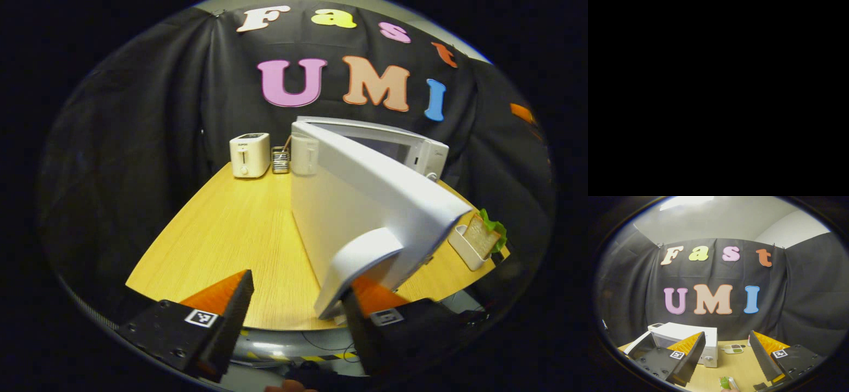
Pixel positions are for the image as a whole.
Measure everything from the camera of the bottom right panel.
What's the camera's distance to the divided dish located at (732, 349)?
25.4 in
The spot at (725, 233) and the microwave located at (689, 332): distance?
91.6 in
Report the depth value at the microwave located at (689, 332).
20.4 in
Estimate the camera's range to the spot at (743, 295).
33.6 in
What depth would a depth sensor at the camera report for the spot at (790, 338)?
22.8 in
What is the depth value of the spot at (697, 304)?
32.8 in
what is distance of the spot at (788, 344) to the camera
22.2 in
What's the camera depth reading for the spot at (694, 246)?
33.4 in
